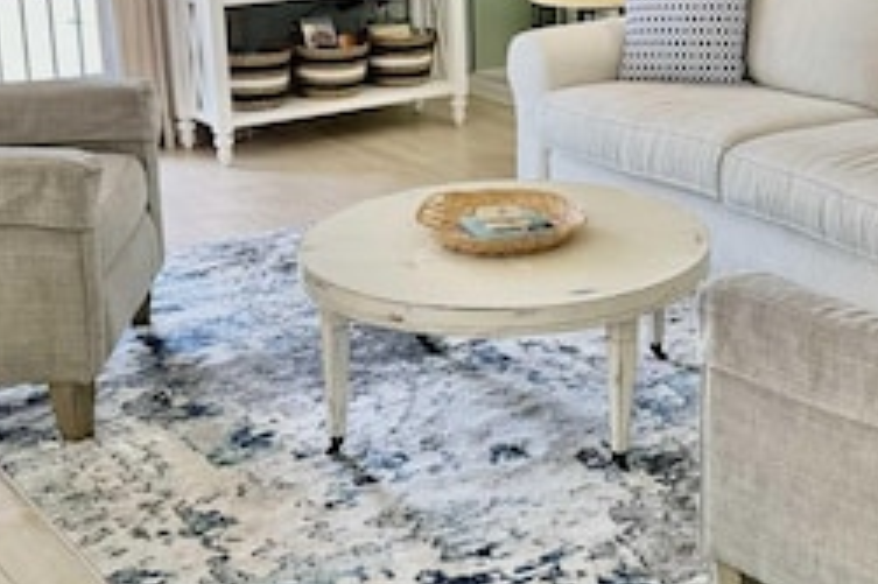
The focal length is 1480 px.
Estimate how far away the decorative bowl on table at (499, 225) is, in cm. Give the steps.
Opposite edges: (416, 221), (584, 221)
Actual span ≈ 35.4 cm
Apparent span = 584 - 416 = 168 px
Distance from the camera = focal length × actual span / apparent span = 1480 × 35.4 / 168 = 311.9 cm
